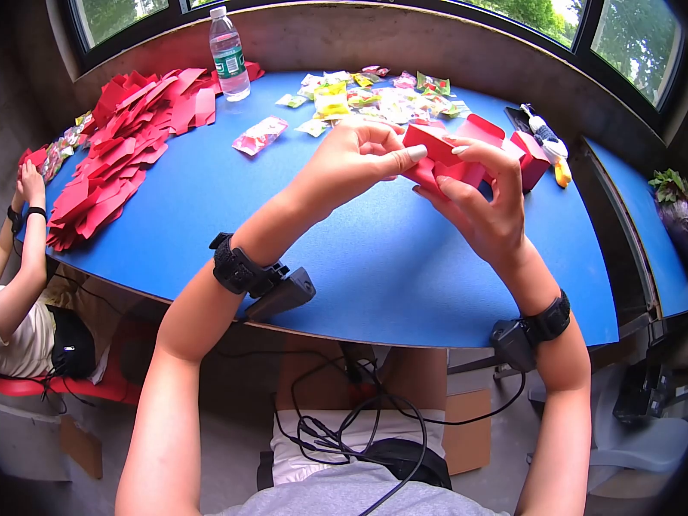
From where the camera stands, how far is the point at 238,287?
0.21 m

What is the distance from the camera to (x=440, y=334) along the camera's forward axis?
0.876 ft

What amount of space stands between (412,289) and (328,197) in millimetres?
154

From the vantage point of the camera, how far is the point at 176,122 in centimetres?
42.4

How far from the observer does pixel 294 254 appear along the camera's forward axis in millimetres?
307

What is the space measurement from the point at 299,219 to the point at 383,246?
0.467 ft

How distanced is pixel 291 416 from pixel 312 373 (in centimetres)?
10.6

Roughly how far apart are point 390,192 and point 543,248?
0.821ft

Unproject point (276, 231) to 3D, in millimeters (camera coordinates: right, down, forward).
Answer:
(-52, -20, 198)

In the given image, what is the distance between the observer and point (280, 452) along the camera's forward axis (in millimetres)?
448

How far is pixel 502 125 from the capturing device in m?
0.45

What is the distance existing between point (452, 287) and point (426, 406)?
0.35 m

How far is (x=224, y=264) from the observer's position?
201 mm

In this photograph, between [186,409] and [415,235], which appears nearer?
[186,409]

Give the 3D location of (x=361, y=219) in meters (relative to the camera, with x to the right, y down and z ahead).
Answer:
(0.022, -0.048, 0.332)

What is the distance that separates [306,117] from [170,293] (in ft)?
1.23

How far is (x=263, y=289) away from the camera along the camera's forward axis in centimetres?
23.5

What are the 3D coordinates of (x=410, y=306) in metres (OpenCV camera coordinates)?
(0.073, 0.053, 0.281)

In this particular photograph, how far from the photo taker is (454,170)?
0.20m

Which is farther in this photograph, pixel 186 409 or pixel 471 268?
pixel 471 268
